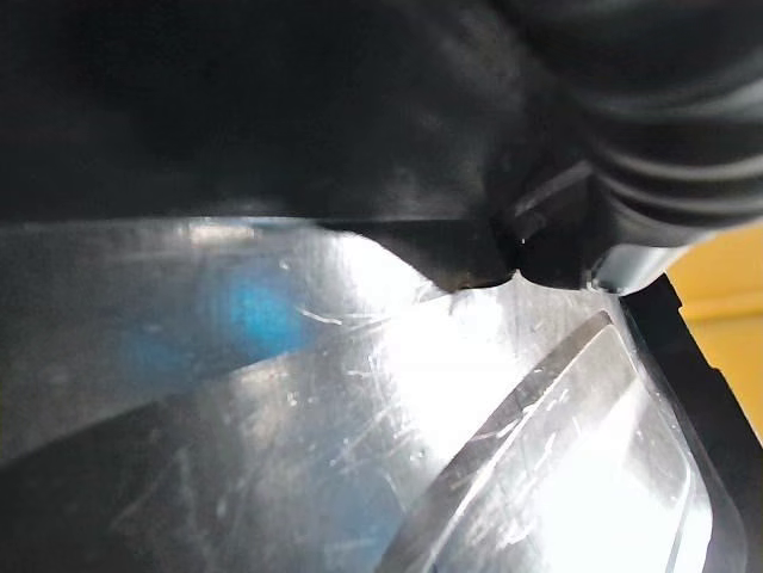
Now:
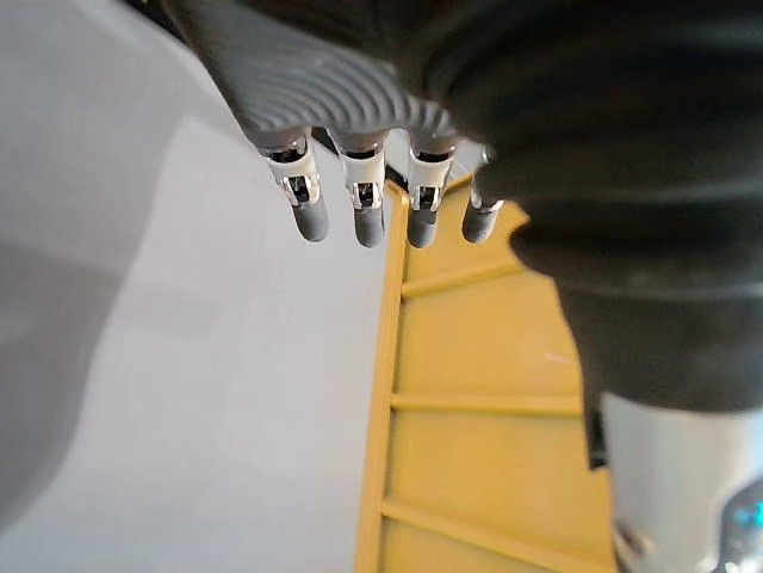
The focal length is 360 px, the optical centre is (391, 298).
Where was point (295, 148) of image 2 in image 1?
moved
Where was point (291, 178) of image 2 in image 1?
moved
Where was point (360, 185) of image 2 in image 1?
moved
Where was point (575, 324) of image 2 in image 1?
on the gripper
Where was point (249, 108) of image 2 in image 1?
moved
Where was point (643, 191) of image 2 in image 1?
on the gripper
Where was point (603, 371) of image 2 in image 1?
on the gripper
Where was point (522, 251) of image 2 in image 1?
on the gripper
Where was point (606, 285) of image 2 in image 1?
on the gripper
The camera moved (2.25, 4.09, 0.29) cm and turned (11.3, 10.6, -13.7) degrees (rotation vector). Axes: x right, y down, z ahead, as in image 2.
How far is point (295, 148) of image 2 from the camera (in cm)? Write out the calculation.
In image 1: it moved, so can't triangulate
Depth ~ 12.5 cm
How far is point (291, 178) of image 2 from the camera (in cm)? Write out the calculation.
In image 1: it moved, so can't triangulate
Depth ~ 14.2 cm
